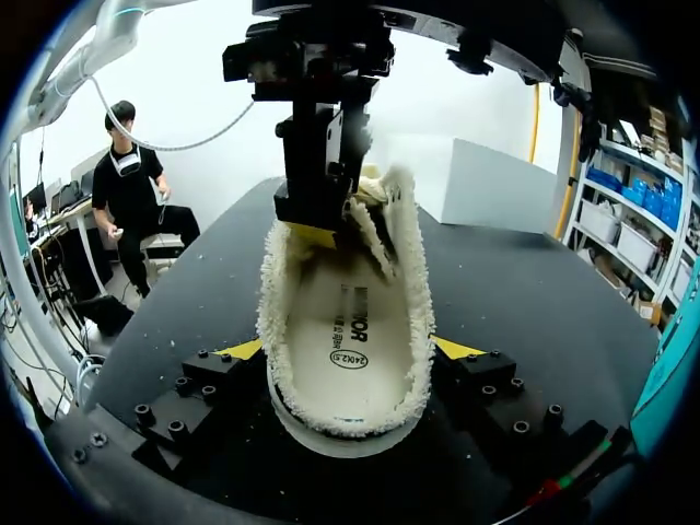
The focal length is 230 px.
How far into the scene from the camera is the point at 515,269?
0.772 feet

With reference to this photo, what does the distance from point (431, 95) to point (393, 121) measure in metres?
0.34

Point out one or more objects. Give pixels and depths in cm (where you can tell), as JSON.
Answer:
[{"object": "shoe", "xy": [286, 286]}, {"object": "cream fleece collar", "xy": [417, 283], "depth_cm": 10.0}, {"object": "pale insole", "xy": [349, 317], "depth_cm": 11.7}]

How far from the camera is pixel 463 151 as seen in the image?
0.29 meters

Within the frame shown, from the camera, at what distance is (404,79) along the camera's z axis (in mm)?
1119

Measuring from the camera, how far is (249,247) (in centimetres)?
23.9

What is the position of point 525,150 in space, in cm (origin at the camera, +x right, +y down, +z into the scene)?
(134.1, -84.5, 125.6)

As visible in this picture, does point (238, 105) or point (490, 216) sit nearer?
point (490, 216)

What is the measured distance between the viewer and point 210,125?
3.572 ft

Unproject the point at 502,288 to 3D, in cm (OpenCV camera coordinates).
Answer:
(15.4, 2.9, 19.9)

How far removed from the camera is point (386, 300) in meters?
0.13

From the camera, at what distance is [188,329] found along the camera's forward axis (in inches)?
5.03

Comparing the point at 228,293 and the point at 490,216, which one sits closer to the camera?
the point at 228,293

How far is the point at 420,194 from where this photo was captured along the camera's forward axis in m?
0.42

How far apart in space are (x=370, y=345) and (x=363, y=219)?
79mm

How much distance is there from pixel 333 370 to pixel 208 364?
0.05 metres

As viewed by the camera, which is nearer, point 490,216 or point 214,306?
point 214,306

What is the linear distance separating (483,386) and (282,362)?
0.07 meters
